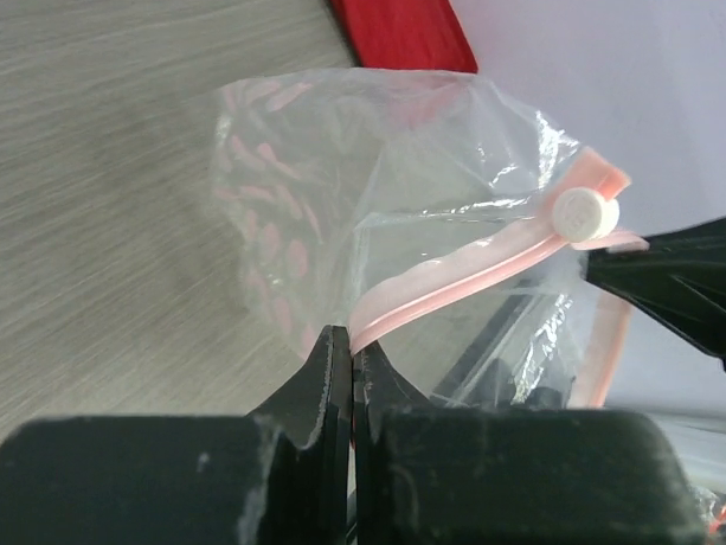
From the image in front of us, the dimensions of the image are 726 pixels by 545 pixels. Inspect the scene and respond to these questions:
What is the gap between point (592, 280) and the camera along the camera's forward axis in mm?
226

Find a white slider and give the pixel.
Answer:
(586, 212)

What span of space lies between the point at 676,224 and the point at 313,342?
0.550 metres

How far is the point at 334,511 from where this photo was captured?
0.203ft

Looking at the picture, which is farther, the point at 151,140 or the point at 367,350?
the point at 151,140

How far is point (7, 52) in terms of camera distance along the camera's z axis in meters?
0.344

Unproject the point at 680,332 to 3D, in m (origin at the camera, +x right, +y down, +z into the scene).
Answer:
(0.156, 0.029, 0.227)

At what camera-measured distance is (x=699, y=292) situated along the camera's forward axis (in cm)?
21.1

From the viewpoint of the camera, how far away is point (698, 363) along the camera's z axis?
748 mm

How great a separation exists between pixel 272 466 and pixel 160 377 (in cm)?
39.8

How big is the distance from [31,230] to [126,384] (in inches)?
5.40

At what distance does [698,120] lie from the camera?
1.915 feet

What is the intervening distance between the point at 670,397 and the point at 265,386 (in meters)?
0.739

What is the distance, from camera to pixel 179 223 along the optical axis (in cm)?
41.4

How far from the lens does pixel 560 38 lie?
2.075ft

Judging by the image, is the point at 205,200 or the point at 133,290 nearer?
the point at 133,290

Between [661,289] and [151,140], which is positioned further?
[151,140]

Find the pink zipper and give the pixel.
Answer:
(454, 282)

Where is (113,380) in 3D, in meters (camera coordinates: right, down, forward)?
(-0.199, 0.086, 0.365)
